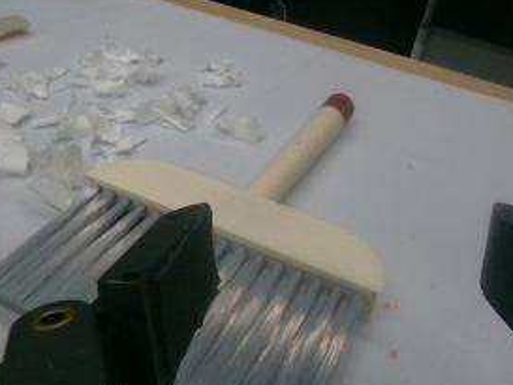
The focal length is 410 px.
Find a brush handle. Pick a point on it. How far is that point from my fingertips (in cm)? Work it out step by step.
Where the fingertips would meet: at (348, 249), depth: about 11.2 cm
Brush handle: at (316, 136), depth: about 27.2 cm
Forward = object depth - fingertip depth = 27.2 - 11.2 = 16.0 cm
Right of the fingertips: about -0.8 cm
Down from the fingertips: about -6.4 cm
Total distance = sqrt(forward^2 + right^2 + down^2) = sqrt(16.0^2 + (-0.8)^2 + (-6.4)^2) = 17.3 cm
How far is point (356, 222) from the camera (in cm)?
24.1
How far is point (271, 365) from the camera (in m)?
0.158
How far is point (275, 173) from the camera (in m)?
0.242
